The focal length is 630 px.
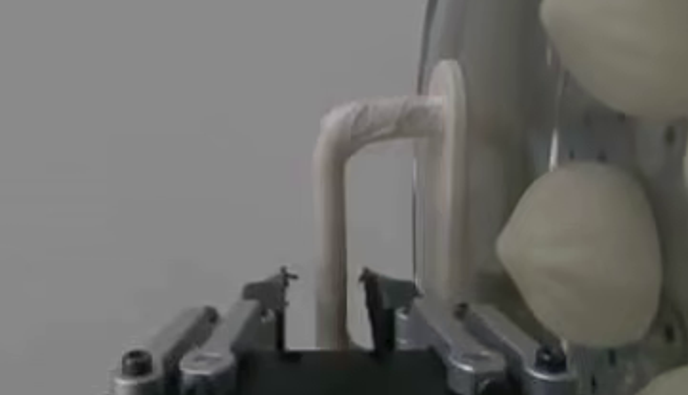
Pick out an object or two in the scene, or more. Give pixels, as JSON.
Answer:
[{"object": "lid handle", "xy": [332, 207]}]

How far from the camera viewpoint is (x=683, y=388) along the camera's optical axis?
0.624ft

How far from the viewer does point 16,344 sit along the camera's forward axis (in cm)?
47.4

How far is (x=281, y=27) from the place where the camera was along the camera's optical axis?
488 millimetres

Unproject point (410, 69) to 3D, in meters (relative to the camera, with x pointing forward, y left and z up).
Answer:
(0.498, -0.052, 0.102)

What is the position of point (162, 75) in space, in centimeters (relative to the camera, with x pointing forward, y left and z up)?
(48.0, 14.4, 9.6)

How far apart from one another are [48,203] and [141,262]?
0.283 feet

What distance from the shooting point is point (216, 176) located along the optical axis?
488 mm

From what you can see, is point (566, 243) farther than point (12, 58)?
No

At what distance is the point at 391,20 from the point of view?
1.623ft

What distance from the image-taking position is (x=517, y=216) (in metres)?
0.274

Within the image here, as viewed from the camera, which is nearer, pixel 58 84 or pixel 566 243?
pixel 566 243

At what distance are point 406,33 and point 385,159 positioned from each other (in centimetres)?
10.1

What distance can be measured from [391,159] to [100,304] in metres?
0.255

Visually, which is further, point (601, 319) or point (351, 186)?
point (351, 186)

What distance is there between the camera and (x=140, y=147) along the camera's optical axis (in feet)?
1.578

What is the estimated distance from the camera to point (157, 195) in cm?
48.4

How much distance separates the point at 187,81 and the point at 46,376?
0.253 metres
